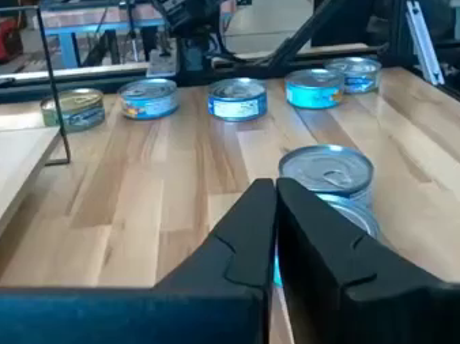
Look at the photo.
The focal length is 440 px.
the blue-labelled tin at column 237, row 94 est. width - 79 millimeters
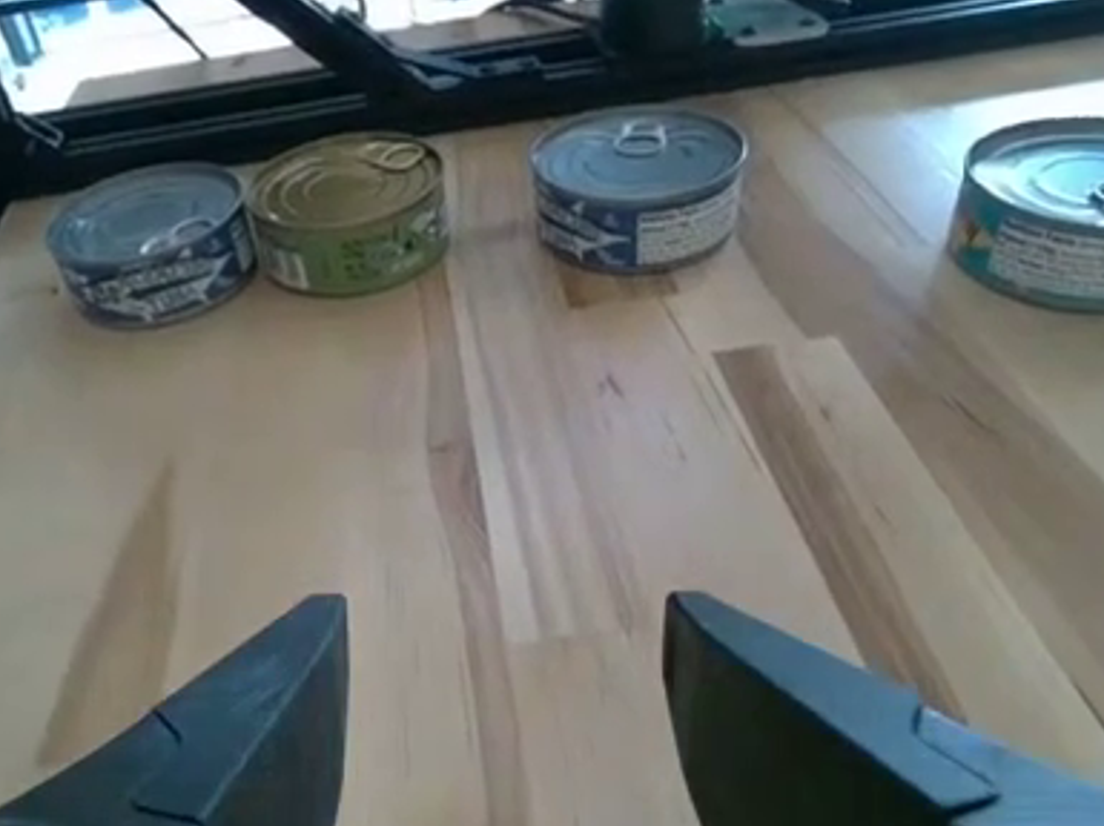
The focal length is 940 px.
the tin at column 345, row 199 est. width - 76 millimeters
